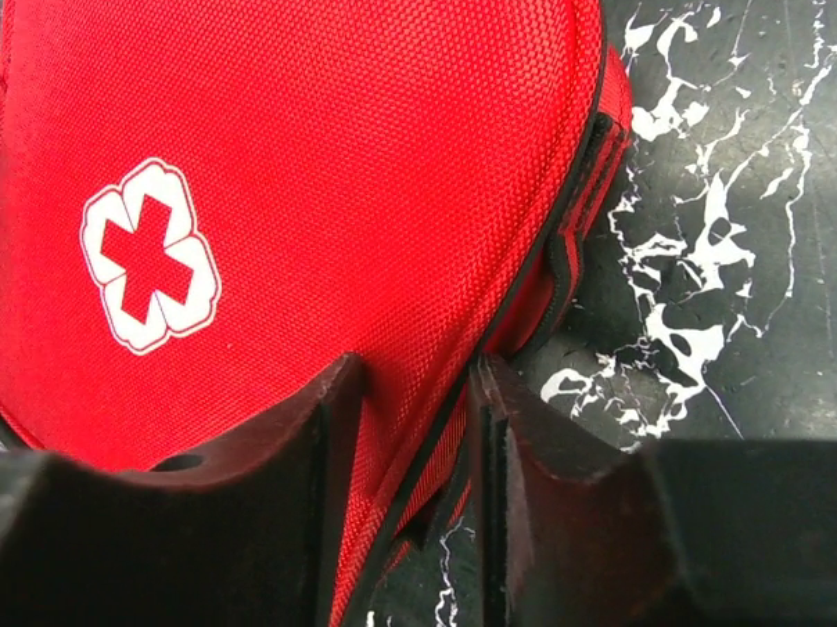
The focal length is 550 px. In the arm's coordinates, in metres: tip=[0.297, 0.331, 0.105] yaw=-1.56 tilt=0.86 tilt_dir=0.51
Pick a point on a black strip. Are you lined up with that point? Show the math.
Black strip: at (374, 565)
Spot straight below the gripper: (414, 361)
Error right in the image ≈ -0.006 m
Error up in the image ≈ -0.055 m
Image right, in the arm's axes = (cos(yaw), sin(yaw)) = (cos(-1.56), sin(-1.56)) = (0.011, -1.000)
Image up, in the arm's axes = (-sin(yaw), cos(yaw)) = (1.000, 0.011)
Move = error right * image right + error up * image up = -0.006 * (0.011, -1.000) + (-0.055) * (1.000, 0.011) = (-0.055, 0.005) m
Goal = tip + move = (0.297, 0.331) + (-0.055, 0.005) = (0.242, 0.336) m
Distance to move = sqrt((-0.055)^2 + 0.005^2) = 0.055 m
Lined up (within 0.02 m)? 0.055 >= 0.02, so no
